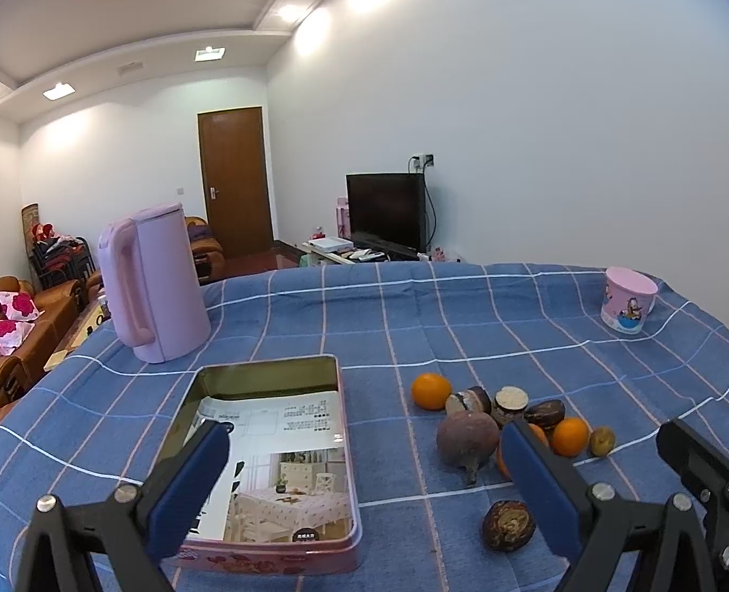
Q1. What distance is the surface at (355,229) from the camera at? Use m. Answer in a sentence.
A1. The depth is 2.31 metres.

Q2. What is the depth value of the surface at (385,46)? Use m. Tell me briefly.
A2. Close to 1.73 metres.

Q3. Roughly how far is the surface at (385,46) from the surface at (355,229) in the actual scene? Use m. Tell me briefly.
A3. Straight line: 1.36 metres.

Q4. how far apart the surface at (228,107) and the surface at (495,117)
Use m. Tell me briefly.
A4. About 3.74 metres apart.

Q5. Camera distance of the surface at (348,586)? Use m. Tell me briefly.
A5. 0.14 metres or so.

